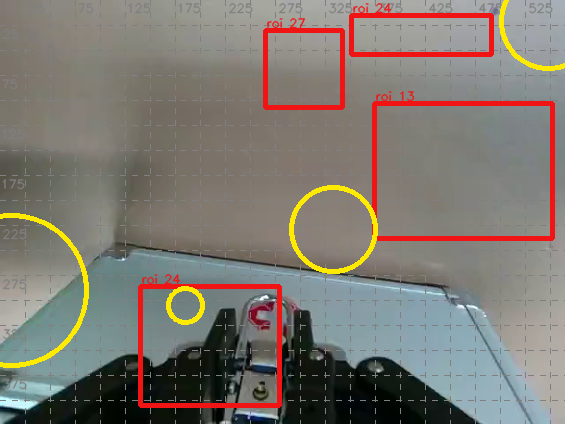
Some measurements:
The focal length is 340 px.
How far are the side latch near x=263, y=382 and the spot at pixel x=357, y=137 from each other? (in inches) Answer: 5.3 inches
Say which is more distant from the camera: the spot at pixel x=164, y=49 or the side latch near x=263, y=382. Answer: the spot at pixel x=164, y=49
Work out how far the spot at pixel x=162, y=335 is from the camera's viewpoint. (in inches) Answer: 6.5 inches
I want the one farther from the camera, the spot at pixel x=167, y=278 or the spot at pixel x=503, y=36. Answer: the spot at pixel x=167, y=278
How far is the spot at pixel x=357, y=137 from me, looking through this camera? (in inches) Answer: 7.6 inches
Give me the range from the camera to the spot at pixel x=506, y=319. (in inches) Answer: 9.2 inches
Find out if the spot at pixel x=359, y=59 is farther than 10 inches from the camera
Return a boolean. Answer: false
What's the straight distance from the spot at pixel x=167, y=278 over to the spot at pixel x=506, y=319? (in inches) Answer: 9.0 inches
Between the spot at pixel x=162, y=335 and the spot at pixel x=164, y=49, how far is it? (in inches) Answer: 5.9 inches
